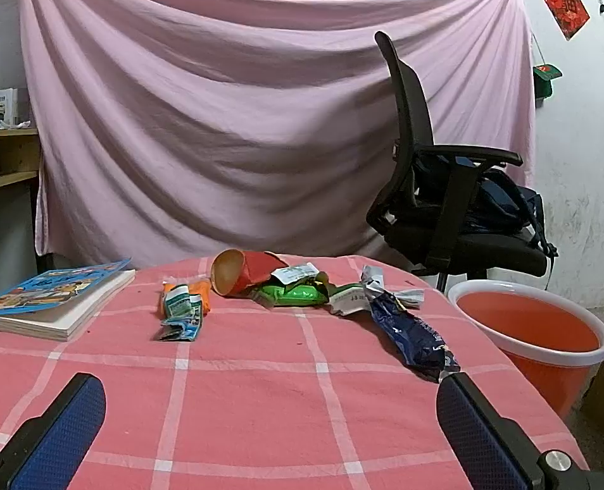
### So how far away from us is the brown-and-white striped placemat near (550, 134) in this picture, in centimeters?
no brown-and-white striped placemat in view

### Any tabletop in view? Answer yes or no.
yes

